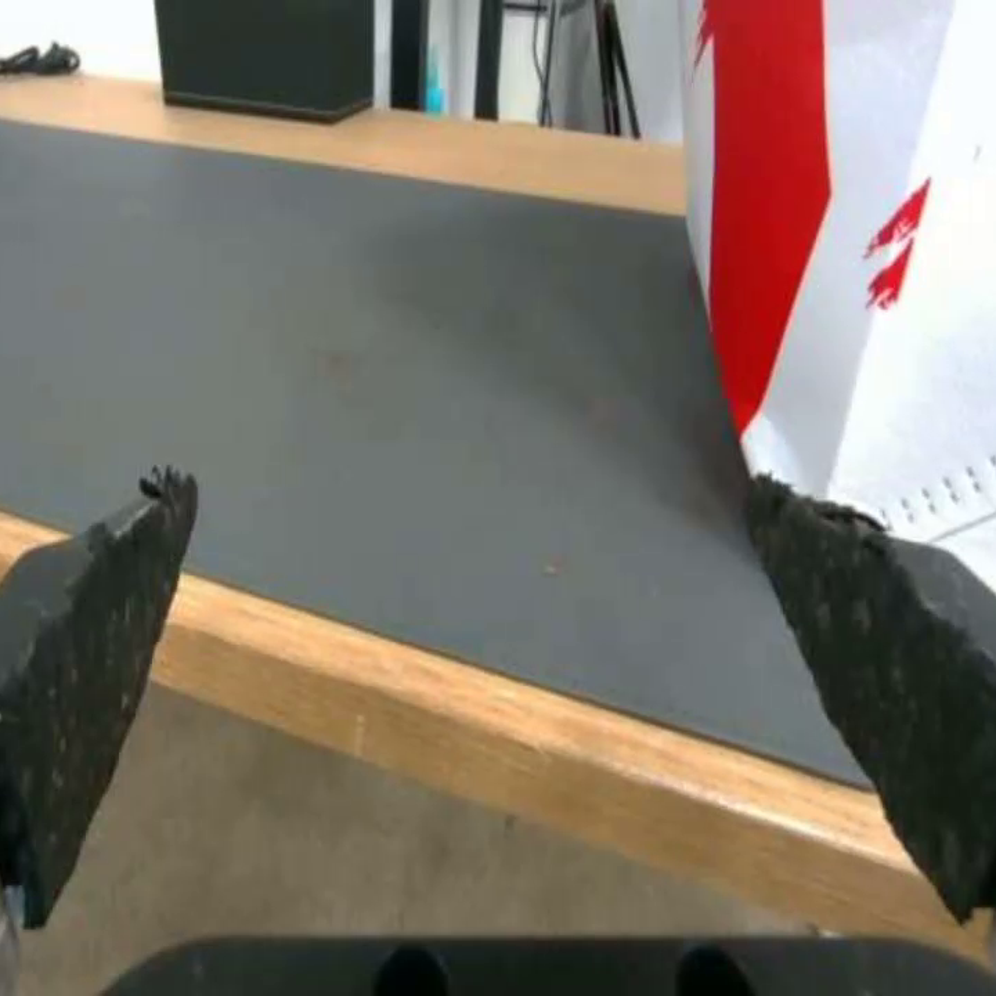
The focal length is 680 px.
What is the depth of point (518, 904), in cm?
97.1
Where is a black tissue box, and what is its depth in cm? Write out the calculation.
Pixel: (259, 57)
Edges: (161, 60), (372, 60)
Size in the image = 372 - 161 = 211 px
Physical size ≈ 22.7 cm
Distance = focal length · physical size / size in the image = 680 · 22.7 / 211 = 73.2 cm
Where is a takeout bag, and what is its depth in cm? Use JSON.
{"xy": [886, 150], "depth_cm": 17.4}
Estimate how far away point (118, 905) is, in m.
0.955
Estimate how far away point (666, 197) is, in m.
0.555
